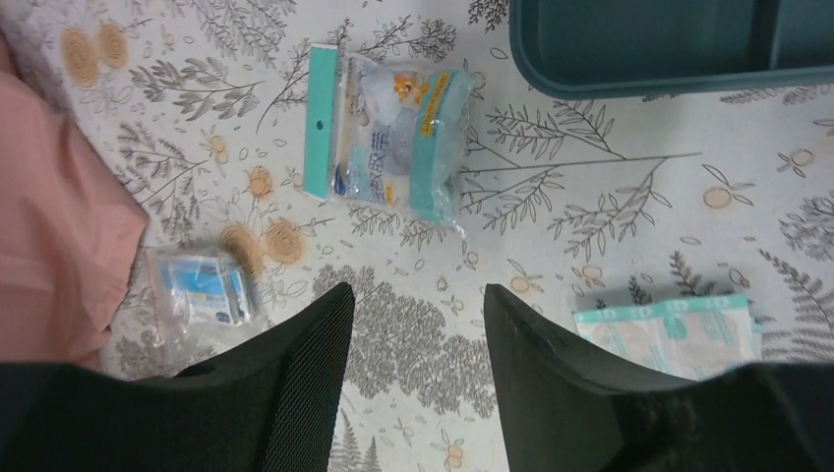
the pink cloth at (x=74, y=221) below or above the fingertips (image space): above
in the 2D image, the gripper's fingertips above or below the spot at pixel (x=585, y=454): above
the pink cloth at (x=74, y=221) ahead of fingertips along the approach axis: 5.2 inches
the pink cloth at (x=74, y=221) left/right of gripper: left
